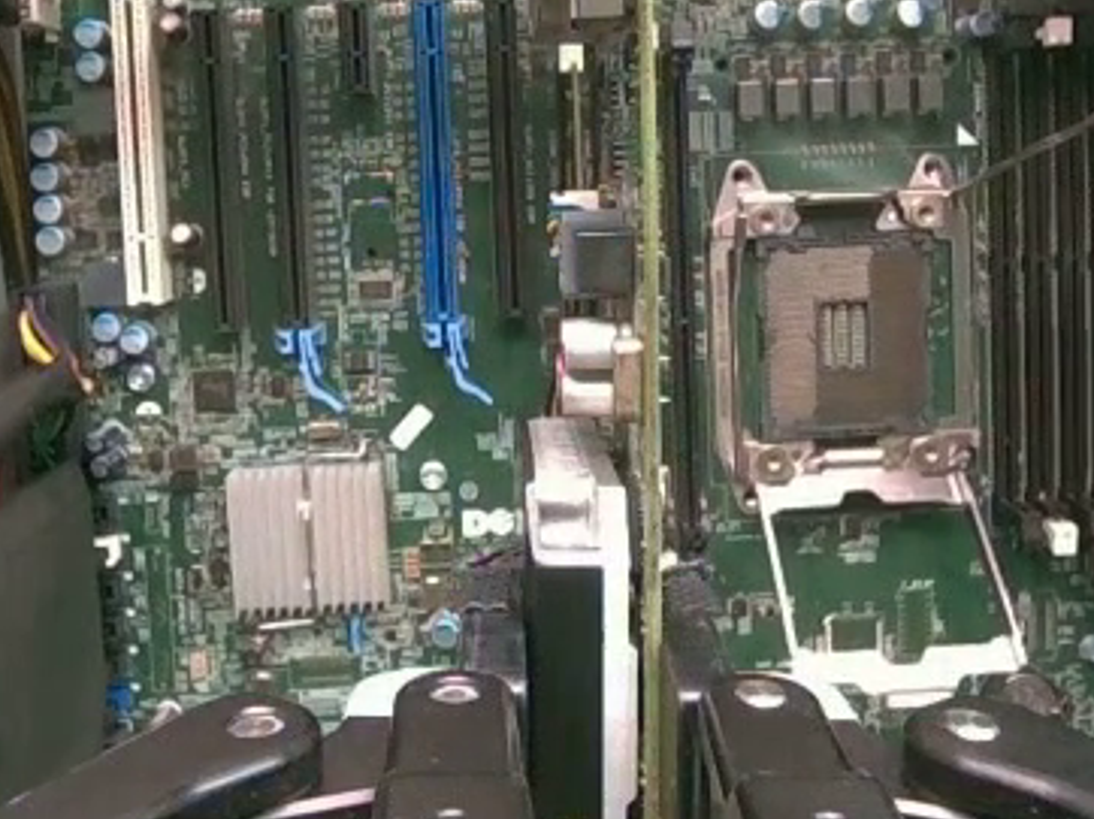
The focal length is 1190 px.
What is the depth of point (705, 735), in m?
0.104
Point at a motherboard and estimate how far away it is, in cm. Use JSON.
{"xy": [364, 231], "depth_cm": 34.2}
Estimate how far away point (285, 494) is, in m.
0.340
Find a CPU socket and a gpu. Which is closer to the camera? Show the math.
CPU socket: at (844, 324), depth ~ 34.7 cm
Gpu: at (578, 669), depth ~ 12.7 cm
Depths: 12.7 < 34.7
Closer to the camera: gpu
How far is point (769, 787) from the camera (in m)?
0.090
